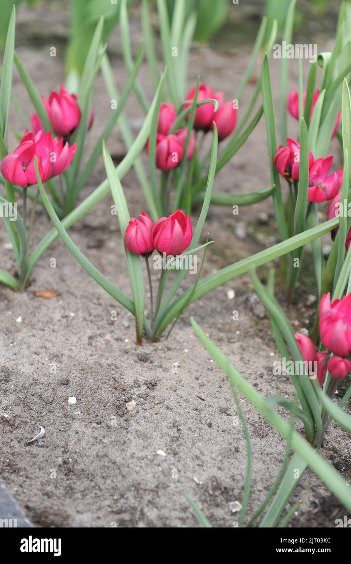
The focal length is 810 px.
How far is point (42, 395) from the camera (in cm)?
59.6
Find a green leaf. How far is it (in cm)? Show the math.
Pixel: (98, 190)
Edges: (26, 276), (157, 93)
Size in pixels = sqrt((157 - 26)^2 + (276 - 93)^2) = 225 px
Physical size: about 18.2 cm
Distance from the camera = focal length * physical size / size in pixels = 810 * 18.2 / 225 = 65.5 cm
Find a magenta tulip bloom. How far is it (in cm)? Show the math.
Pixel: (63, 111)
Edges: (61, 85), (69, 136)
Size in pixels = sqrt((69 - 61)^2 + (136 - 85)^2) = 52 px
Physical size: about 4.3 cm
Distance from the camera = focal length * physical size / size in pixels = 810 * 4.3 / 52 = 67.0 cm
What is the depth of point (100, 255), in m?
0.732
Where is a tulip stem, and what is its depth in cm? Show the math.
Pixel: (151, 289)
Edges: (147, 257), (151, 323)
Size in pixels = sqrt((151 - 147)^2 + (323 - 257)^2) = 66 px
Physical size: about 4.9 cm
Distance from the camera = focal length * physical size / size in pixels = 810 * 4.9 / 66 = 60.1 cm
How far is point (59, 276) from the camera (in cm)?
69.9
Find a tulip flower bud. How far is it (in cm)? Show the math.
Pixel: (205, 108)
Edges: (203, 131), (205, 84)
Size in pixels = sqrt((205 - 203)^2 + (131 - 84)^2) = 47 px
Physical size: about 3.9 cm
Distance from the camera = focal length * physical size / size in pixels = 810 * 3.9 / 47 = 67.2 cm
